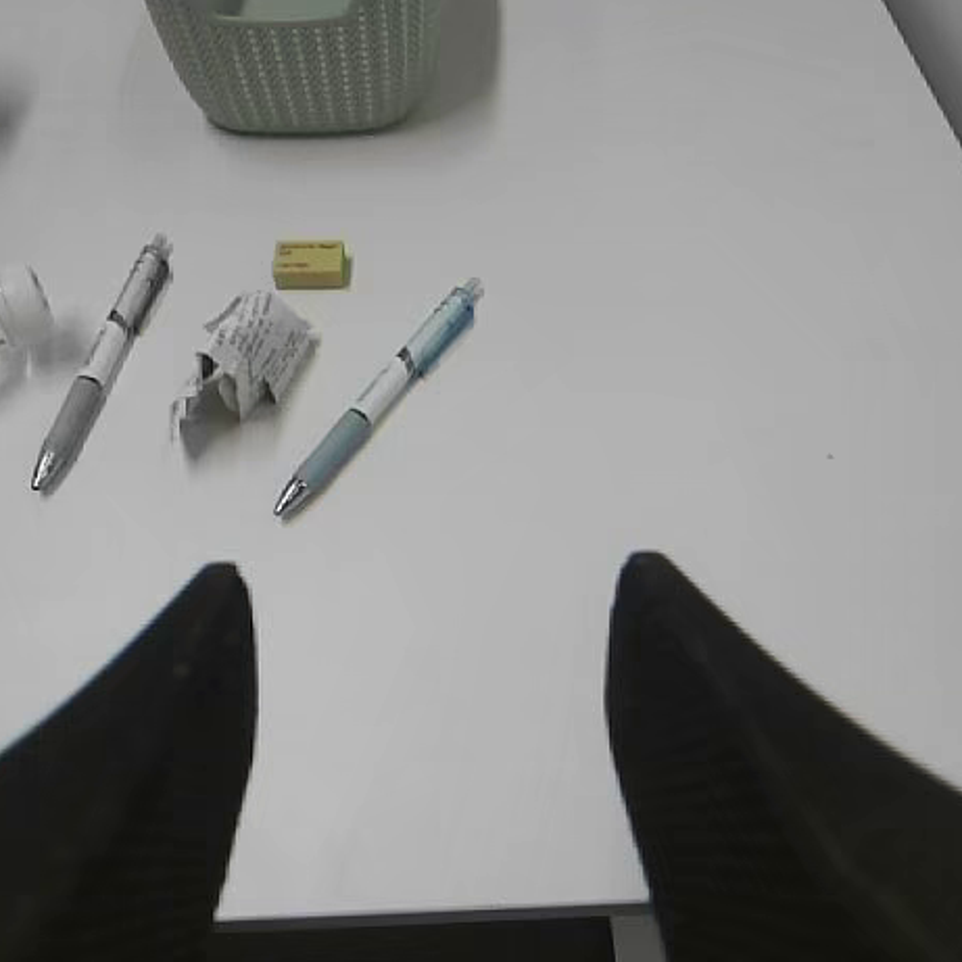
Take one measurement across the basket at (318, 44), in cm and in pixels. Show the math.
Physical size ≈ 13.1 cm
Opposite edges: (165, 46), (435, 46)
Size in pixels = 435 - 165 = 270 px
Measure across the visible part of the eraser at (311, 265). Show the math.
Physical size ≈ 3.4 cm
Opposite edges: (274, 265), (347, 265)
Size in pixels = 347 - 274 = 73 px
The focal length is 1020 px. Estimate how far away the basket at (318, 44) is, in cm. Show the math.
Distance from the camera = focal length · physical size / size in pixels = 1020 · 13.1 / 270 = 49.5 cm
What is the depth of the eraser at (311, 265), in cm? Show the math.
Distance from the camera = focal length · physical size / size in pixels = 1020 · 3.4 / 73 = 47.5 cm
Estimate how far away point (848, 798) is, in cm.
7.2
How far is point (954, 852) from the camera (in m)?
0.065
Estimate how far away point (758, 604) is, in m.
0.363
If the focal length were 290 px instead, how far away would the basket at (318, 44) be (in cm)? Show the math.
Distance from the camera = focal length · physical size / size in pixels = 290 · 13.1 / 270 = 14.1 cm
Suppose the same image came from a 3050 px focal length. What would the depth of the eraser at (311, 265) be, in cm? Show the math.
Distance from the camera = focal length · physical size / size in pixels = 3050 · 3.4 / 73 = 142.1 cm
